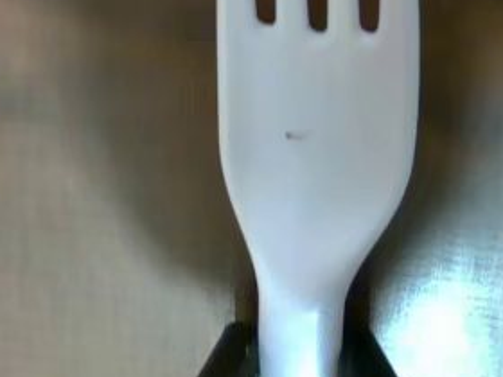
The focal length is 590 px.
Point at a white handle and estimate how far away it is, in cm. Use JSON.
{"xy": [300, 329], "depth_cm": 8.9}
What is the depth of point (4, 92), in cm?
8.2
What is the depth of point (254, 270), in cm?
9.1
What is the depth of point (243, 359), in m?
0.078
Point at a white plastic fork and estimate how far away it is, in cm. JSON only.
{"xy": [317, 87], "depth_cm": 7.4}
